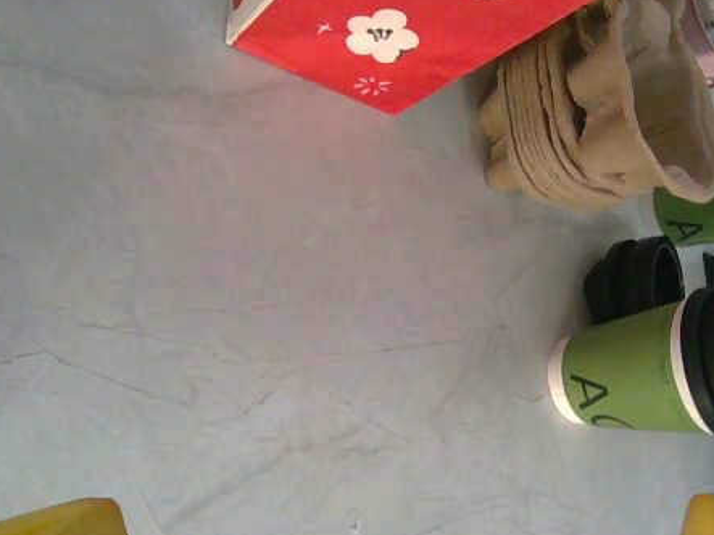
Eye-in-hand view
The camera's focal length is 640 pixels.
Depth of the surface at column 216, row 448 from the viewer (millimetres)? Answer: 278 millimetres.
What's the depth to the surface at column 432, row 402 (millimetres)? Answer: 354 millimetres.
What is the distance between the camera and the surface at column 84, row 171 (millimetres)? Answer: 274 millimetres.
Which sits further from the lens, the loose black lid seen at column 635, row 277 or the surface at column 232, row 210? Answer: The loose black lid seen at column 635, row 277.
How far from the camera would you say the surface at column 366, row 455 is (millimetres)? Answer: 321 millimetres.
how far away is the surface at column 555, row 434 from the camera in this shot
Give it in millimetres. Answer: 408 millimetres.
